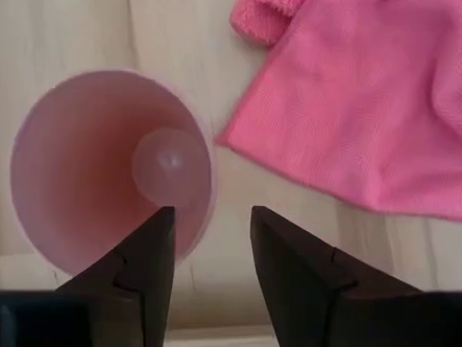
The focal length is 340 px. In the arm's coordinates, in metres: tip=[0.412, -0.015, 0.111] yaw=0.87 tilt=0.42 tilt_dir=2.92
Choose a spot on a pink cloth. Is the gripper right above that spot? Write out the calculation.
Pink cloth: at (380, 112)
Spot straight below the gripper: (237, 192)
Offset right in the picture ≈ 0.082 m
Offset up in the picture ≈ 0.048 m
Picture right, in the arm's axes = (cos(yaw), sin(yaw)) = (cos(0.87), sin(0.87)) = (0.645, 0.764)
Picture up, in the arm's axes = (-sin(yaw), cos(yaw)) = (-0.764, 0.645)
Move = offset right · picture right + offset up · picture up = 0.082 · (0.645, 0.764) + 0.048 · (-0.764, 0.645) = (0.016, 0.094) m
Target = tip + move = (0.412, -0.015) + (0.016, 0.094) = (0.428, 0.079) m
Distance to move = √(0.016² + 0.094²) = 0.095 m
Lined up (within 0.02 m)? 0.095 ≥ 0.02, so no
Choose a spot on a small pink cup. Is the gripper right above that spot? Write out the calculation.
Small pink cup: at (111, 160)
Spot straight below the gripper: (237, 192)
Offset right in the picture ≈ -0.071 m
Offset up in the picture ≈ 0.020 m
Picture right, in the arm's axes = (cos(yaw), sin(yaw)) = (cos(0.87), sin(0.87)) = (0.645, 0.764)
Picture up, in the arm's axes = (-sin(yaw), cos(yaw)) = (-0.764, 0.645)
Move = offset right · picture right + offset up · picture up = -0.071 · (0.645, 0.764) + 0.020 · (-0.764, 0.645) = (-0.061, -0.041) m
Target = tip + move = (0.412, -0.015) + (-0.061, -0.041) = (0.351, -0.056) m
Distance to move = √((-0.061)² + (-0.041)²) = 0.073 m
Lined up (within 0.02 m)? 0.073 ≥ 0.02, so no
